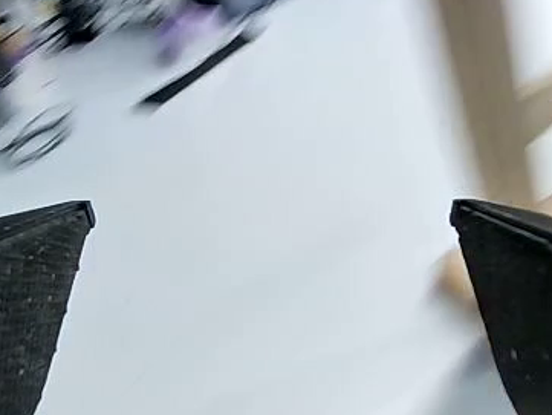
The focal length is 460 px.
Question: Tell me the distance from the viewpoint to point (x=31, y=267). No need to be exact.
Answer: Point (x=31, y=267) sits about 8 cm away.

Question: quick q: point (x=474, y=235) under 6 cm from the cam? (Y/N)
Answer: N

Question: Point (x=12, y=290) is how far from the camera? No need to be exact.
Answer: Around 7 cm.

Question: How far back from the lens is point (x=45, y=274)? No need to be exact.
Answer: Close to 8 cm.

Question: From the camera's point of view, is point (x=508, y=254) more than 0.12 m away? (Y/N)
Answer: N

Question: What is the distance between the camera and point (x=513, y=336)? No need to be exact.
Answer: Roughly 8 cm from the viewpoint.

